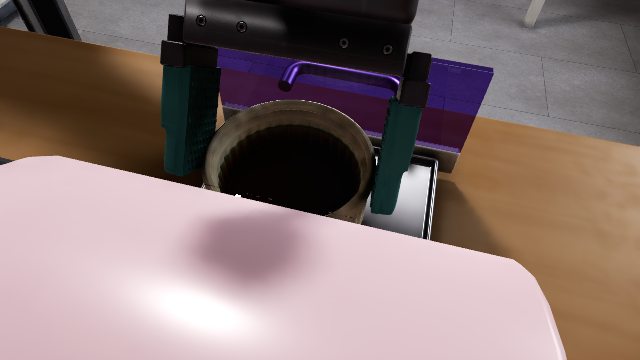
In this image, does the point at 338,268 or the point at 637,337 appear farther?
the point at 637,337

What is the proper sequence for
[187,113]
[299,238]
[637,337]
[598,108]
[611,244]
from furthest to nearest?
[598,108] → [611,244] → [637,337] → [187,113] → [299,238]

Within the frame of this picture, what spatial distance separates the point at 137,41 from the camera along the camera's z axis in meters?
1.735

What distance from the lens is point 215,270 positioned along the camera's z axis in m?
0.113

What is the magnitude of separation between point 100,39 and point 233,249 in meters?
1.920

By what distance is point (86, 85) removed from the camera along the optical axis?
376mm

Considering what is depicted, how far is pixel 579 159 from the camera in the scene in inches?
13.41

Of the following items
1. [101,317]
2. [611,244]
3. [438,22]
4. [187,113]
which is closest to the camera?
[101,317]

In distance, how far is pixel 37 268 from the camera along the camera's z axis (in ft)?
0.357

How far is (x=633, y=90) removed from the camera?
1643 mm

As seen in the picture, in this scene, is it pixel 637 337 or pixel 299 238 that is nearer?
pixel 299 238

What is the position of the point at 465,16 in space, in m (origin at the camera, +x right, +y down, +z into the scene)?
(0.652, -0.733, 1.935)

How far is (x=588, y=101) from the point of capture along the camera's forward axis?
159.4cm

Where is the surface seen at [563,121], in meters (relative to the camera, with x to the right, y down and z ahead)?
(0.858, -0.206, 1.521)

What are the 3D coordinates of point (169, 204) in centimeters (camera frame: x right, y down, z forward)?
(-4.7, 0.8, 13.6)

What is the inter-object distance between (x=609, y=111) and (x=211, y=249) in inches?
71.69

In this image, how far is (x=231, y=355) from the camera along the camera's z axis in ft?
0.316

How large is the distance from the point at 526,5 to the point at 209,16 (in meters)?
2.221

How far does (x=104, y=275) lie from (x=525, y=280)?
0.116 meters

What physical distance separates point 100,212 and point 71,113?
0.274 meters

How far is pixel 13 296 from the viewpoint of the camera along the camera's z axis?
0.103m

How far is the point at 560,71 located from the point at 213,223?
1906mm

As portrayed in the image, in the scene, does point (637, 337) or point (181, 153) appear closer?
point (181, 153)
